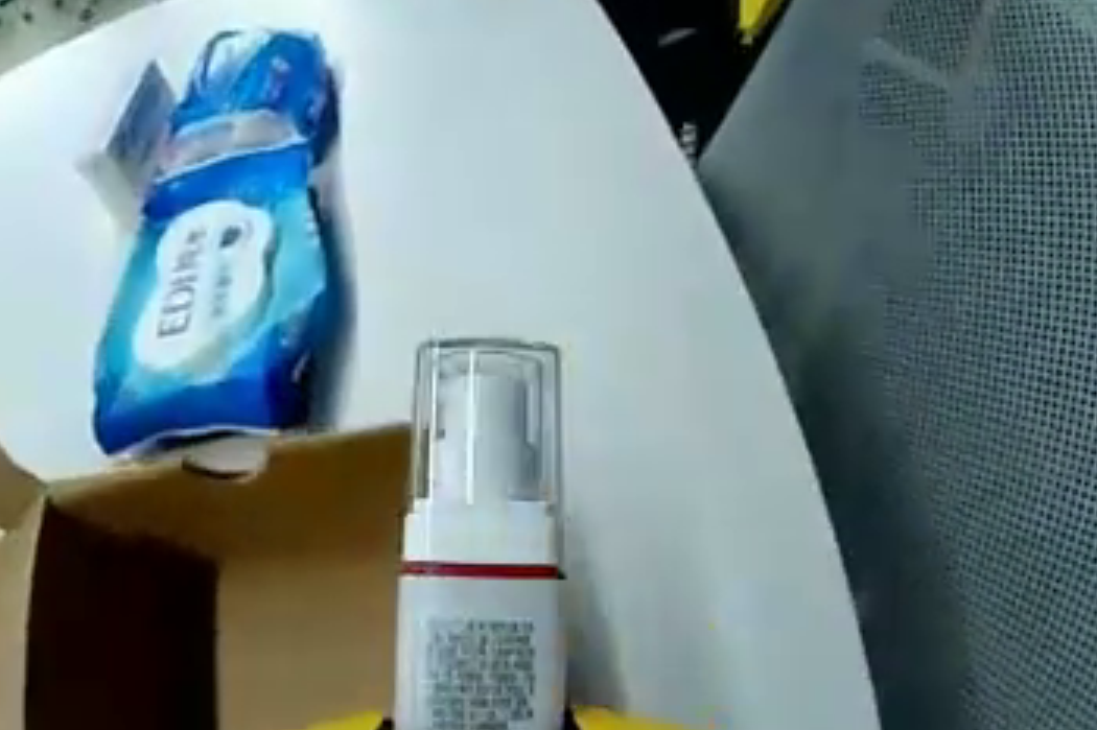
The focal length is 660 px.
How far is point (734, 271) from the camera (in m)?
0.309
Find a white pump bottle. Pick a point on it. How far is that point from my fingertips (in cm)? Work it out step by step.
Where the fingertips would meet: at (469, 677), depth ≈ 12.4 cm
White pump bottle: at (481, 681), depth ≈ 9.8 cm
Ahead = object depth - fingertip depth = 9.8 - 12.4 = -2.6 cm
Right of the fingertips ≈ 0.2 cm
Down from the fingertips ≈ -1.0 cm
Distance = sqrt(ahead^2 + right^2 + down^2) = sqrt((-2.6)^2 + 0.2^2 + (-1.0)^2) = 2.8 cm
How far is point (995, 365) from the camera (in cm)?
19.6
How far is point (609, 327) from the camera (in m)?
0.302
